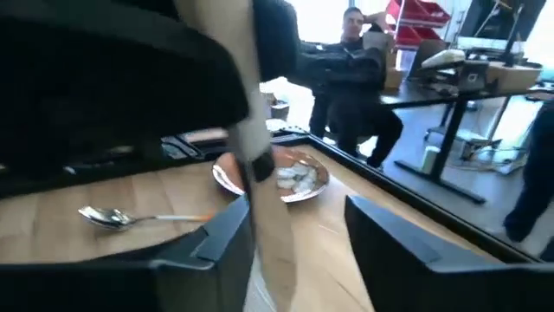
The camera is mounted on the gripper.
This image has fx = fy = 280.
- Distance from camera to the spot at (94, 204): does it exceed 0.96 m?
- No.
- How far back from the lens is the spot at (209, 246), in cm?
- 6.3 cm.
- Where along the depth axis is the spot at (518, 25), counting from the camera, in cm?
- 228.1 cm.
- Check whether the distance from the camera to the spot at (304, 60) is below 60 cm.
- No.
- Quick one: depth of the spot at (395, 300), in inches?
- 2.8 in.
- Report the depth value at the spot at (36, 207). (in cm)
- 41.5 cm.
